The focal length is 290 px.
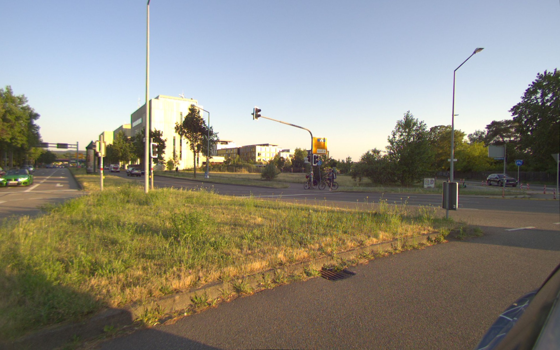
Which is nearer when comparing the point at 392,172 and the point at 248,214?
the point at 248,214

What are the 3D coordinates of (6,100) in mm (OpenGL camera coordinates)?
(-42009, 10650, -45074)

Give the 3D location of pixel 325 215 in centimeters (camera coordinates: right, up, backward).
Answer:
(137, -115, -798)

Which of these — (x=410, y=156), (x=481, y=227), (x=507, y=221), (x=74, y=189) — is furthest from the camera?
(x=410, y=156)

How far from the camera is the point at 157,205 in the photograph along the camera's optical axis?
9688mm

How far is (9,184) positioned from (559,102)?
74152 millimetres

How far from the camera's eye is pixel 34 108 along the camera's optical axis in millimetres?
48965

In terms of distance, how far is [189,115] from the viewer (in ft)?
149

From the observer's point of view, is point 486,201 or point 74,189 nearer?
point 486,201

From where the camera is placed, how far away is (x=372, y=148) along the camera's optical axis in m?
31.9

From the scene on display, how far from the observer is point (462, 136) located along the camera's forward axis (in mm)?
75794

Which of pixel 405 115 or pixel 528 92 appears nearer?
pixel 405 115

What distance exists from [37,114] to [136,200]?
52160mm

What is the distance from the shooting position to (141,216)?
7.57 meters

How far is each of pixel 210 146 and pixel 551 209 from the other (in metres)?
40.7

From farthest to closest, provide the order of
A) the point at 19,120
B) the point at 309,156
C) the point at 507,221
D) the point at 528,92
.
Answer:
the point at 528,92
the point at 19,120
the point at 309,156
the point at 507,221

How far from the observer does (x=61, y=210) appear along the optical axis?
7978 mm

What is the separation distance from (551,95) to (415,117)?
1468 inches

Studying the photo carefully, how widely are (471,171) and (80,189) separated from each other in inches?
3015

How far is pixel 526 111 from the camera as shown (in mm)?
54089

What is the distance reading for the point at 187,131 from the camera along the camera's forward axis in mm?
43570

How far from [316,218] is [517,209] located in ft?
33.9

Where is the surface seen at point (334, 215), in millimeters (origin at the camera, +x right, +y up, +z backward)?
(1586, -1162, -7886)
